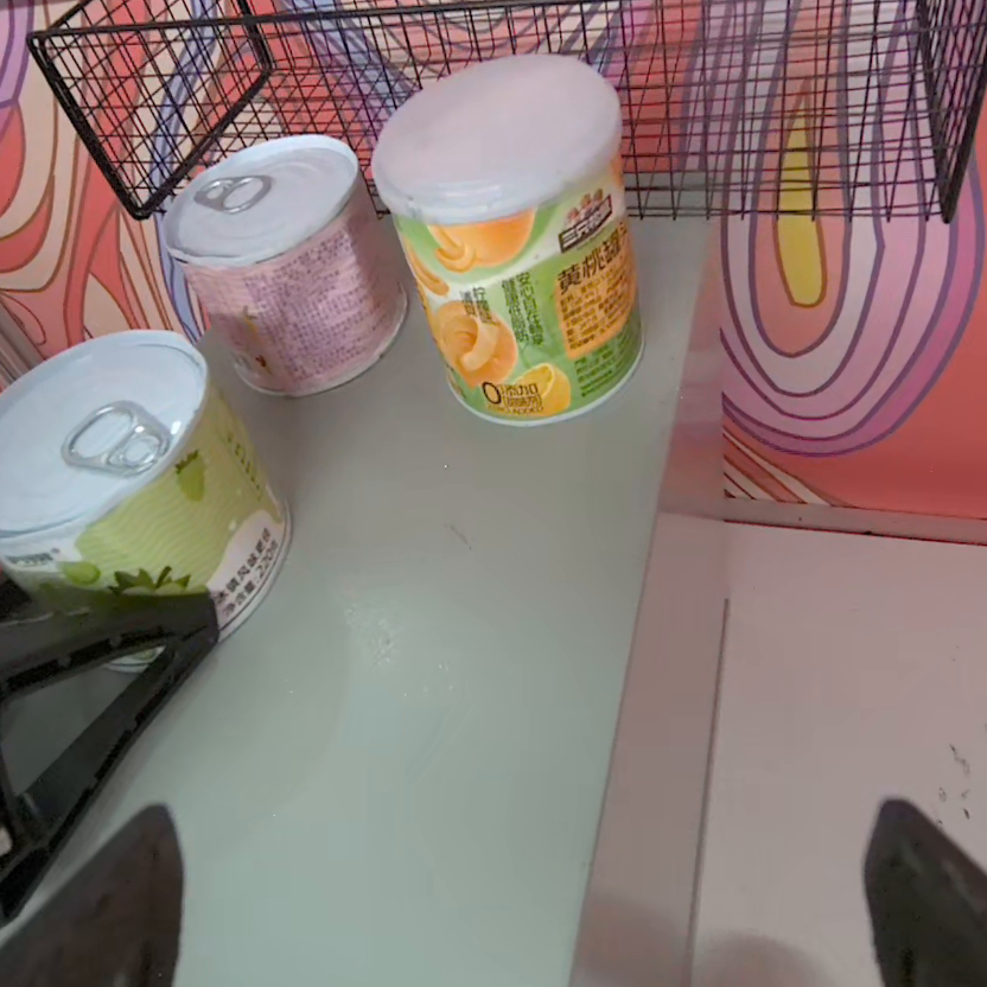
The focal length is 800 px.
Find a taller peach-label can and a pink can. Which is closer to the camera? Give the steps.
Taller peach-label can: at (516, 240), depth ≈ 22.4 cm
Pink can: at (285, 265), depth ≈ 27.3 cm
Depths: 22.4 < 27.3
Closer to the camera: taller peach-label can
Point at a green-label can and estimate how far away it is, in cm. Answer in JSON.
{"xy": [121, 483], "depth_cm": 20.5}
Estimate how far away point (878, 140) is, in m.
0.466
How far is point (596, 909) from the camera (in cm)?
18.5
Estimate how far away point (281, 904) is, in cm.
18.7
